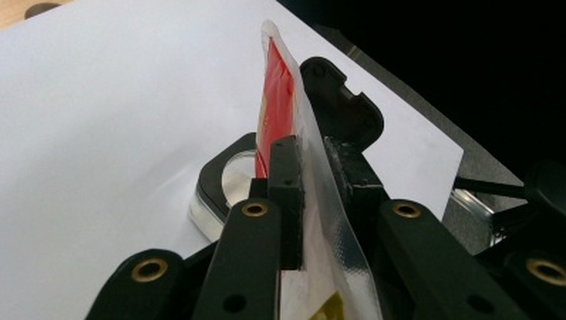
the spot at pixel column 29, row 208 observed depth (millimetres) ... 242
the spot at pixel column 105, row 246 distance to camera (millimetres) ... 249
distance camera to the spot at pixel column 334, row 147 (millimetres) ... 103
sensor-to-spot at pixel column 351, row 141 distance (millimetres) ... 215
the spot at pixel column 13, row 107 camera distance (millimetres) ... 270
